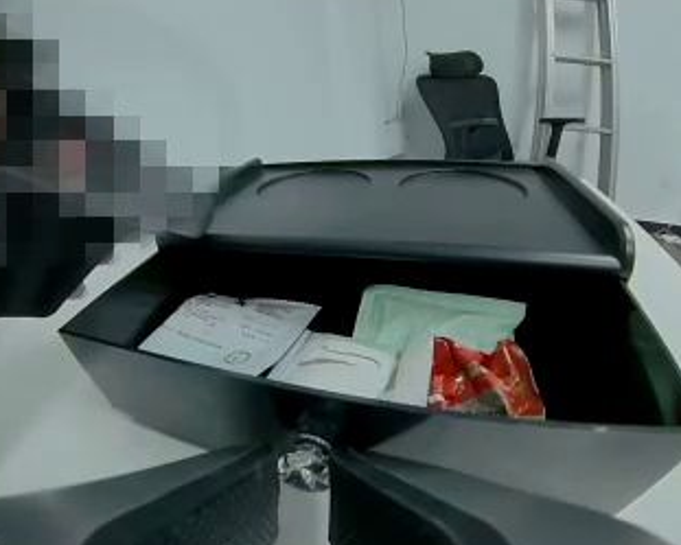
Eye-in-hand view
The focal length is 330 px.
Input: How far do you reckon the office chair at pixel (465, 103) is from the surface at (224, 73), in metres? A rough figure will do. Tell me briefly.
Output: It's about 1.52 m.
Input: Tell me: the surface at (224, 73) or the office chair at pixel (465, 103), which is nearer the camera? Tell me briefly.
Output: Looks like the surface at (224, 73).
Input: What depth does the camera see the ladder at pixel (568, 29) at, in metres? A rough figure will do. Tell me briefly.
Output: About 1.44 m from the camera.
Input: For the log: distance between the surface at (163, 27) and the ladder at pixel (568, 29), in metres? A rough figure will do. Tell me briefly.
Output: I get 2.13 m.
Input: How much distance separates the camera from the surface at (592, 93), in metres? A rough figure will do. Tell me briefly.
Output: About 1.57 m.
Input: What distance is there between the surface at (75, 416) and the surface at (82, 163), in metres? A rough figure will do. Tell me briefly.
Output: Around 0.15 m, point to point.
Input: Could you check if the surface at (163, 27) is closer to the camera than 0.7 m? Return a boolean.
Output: true
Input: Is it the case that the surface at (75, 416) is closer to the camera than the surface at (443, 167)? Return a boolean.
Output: true
